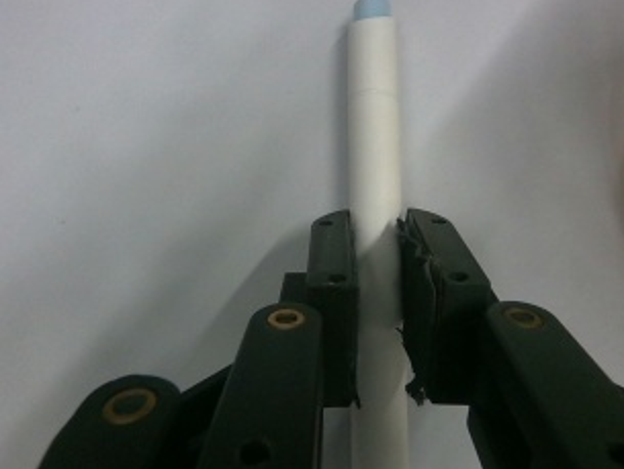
- estimated depth of the white pen located at <373, 142>: 94 mm
- nearer to lens (point <162, 306> / point <395, 267>): point <395, 267>
- the white sheet located at <107, 142> distance to camera: 121 mm
- range point <354, 117> to the white pen located at <373, 142>: 8 mm
- point <301, 248> z-depth: 112 mm
